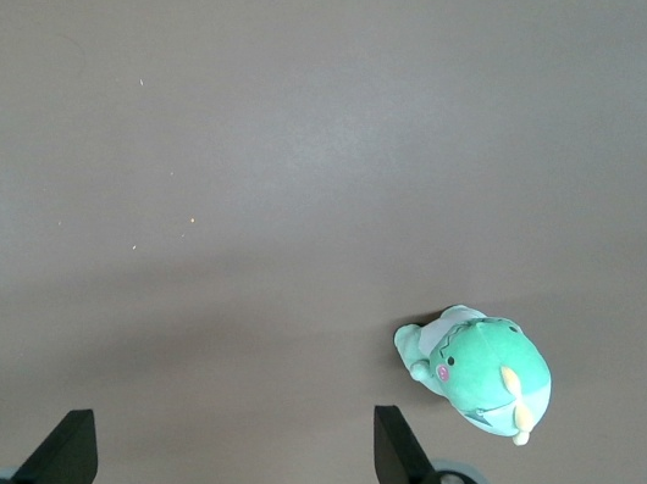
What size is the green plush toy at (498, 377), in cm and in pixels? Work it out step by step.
Actual size ≈ 14.8 cm
Edges: (430, 324), (543, 412)
Size in pixels = √((543 - 430)² + (412 - 324)²) = 143 px
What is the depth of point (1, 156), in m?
0.579
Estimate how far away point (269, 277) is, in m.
0.597
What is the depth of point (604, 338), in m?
0.604
